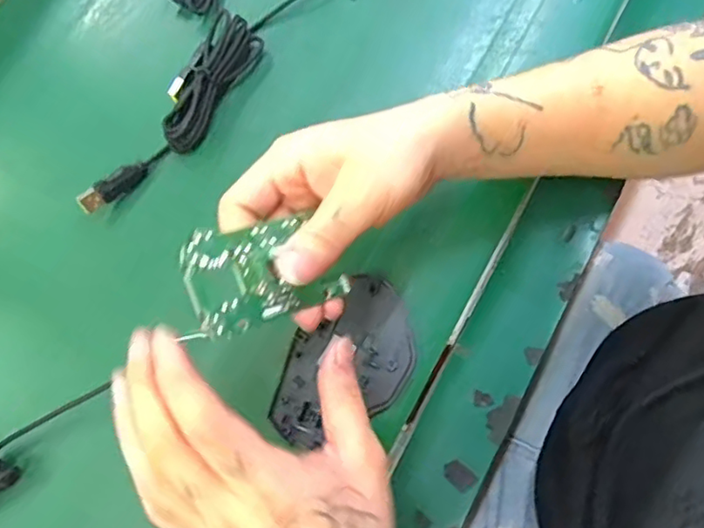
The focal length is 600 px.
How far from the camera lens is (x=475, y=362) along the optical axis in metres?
0.36

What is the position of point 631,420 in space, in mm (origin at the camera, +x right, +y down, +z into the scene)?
(207, 116, 430)

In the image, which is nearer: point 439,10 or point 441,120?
point 441,120

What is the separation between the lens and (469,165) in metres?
0.33

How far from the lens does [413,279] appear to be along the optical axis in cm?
38.9

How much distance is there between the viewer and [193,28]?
0.47 meters

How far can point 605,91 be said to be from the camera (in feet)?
1.03

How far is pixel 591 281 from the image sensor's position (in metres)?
0.53

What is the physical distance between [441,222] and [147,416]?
0.23 m

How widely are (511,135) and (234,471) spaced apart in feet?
0.71

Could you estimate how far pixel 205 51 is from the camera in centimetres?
41.4

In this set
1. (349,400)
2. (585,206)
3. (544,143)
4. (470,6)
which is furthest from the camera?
(470,6)

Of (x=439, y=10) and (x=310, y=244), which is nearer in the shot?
(x=310, y=244)

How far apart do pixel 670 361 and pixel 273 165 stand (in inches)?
12.93

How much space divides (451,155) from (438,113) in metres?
0.02

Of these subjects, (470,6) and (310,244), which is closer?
(310,244)

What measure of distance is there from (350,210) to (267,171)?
0.05 meters

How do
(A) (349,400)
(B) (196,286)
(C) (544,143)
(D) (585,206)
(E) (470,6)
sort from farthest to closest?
(E) (470,6), (D) (585,206), (C) (544,143), (A) (349,400), (B) (196,286)

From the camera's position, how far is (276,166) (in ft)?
0.96

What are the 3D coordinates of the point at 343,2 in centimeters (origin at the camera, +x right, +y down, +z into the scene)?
(-0.6, -19.1, 43.7)

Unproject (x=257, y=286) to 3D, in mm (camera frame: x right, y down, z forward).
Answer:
(-42, 10, 270)

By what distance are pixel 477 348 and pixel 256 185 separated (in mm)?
168

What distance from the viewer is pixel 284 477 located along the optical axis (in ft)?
0.81
